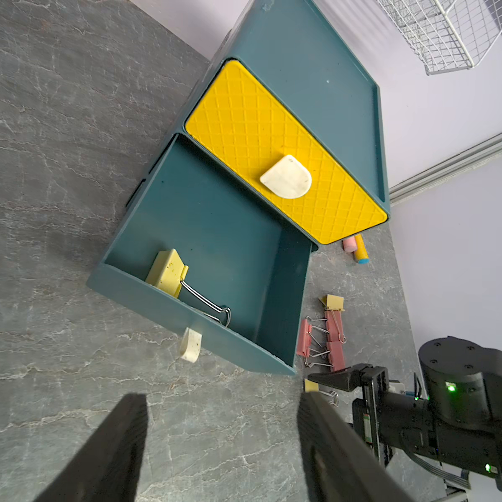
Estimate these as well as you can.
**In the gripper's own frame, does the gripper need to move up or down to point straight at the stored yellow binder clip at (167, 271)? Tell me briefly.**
Shift down.

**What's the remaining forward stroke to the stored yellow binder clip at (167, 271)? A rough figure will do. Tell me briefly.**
15 centimeters.

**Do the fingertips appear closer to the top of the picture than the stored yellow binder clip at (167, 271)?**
No.

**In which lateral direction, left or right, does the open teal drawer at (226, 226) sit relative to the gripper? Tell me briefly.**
Hmm, right.

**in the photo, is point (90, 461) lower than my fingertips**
Yes.

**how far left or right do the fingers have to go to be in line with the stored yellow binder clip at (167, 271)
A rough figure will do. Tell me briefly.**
That's 5 centimeters left.

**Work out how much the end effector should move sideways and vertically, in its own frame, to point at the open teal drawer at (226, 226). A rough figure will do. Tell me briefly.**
It's 1 centimeter right and 4 centimeters down.

